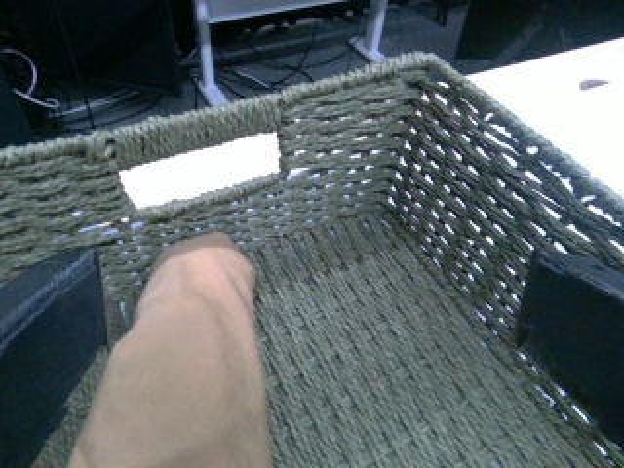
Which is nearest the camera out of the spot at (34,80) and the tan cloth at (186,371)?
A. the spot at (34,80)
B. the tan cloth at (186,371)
B
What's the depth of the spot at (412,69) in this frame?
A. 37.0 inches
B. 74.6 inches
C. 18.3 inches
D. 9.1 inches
D
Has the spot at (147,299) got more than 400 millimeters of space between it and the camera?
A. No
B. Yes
A
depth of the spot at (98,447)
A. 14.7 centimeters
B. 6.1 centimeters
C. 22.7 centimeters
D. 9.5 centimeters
A
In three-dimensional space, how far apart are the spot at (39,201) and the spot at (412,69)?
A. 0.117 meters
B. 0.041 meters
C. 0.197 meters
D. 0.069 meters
C
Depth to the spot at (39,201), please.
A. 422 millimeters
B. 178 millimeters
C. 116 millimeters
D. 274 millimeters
B
